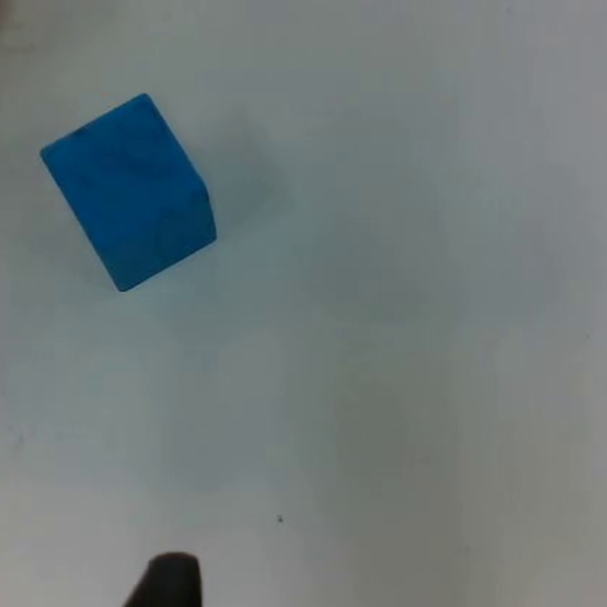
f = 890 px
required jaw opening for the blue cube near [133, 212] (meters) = 0.050
